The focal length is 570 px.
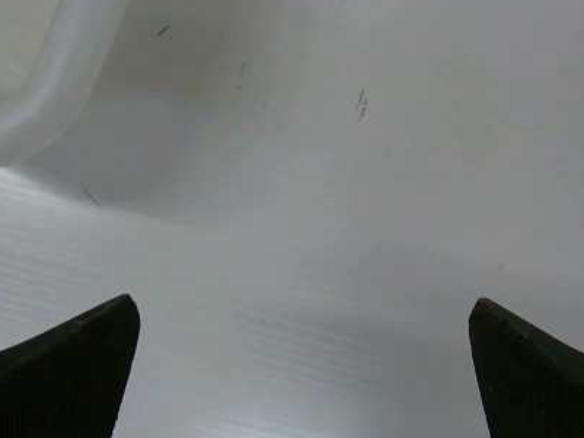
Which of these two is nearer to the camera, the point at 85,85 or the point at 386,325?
the point at 85,85

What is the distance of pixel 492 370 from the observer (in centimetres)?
12.4

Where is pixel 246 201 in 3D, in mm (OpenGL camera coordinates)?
(-25, 10, -325)

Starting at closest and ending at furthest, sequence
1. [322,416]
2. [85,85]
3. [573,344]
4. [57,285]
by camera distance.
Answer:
[85,85] < [57,285] < [322,416] < [573,344]

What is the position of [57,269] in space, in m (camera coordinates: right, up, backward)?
(-0.124, -0.027, -0.309)

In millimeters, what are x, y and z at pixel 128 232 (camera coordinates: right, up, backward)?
(-88, -7, -315)

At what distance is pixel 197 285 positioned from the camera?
1.053 feet

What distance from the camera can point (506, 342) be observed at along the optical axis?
0.12 m

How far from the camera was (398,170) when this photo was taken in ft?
1.11

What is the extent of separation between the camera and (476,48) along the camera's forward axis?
1.132ft

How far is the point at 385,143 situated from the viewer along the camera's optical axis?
1.105ft

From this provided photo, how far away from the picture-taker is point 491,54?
34.7 centimetres

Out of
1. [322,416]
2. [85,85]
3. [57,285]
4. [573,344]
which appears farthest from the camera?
[573,344]

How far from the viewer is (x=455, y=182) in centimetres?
34.4

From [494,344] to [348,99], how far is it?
0.23m

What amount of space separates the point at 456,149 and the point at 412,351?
12.6cm

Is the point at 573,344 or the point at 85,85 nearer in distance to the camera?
the point at 85,85

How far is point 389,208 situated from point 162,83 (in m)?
0.15

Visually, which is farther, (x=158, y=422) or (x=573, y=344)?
(x=573, y=344)

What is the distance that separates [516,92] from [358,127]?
4.12 inches

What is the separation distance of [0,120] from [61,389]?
0.372ft

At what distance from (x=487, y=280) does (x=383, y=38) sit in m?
0.16

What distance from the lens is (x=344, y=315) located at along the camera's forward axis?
0.33 m
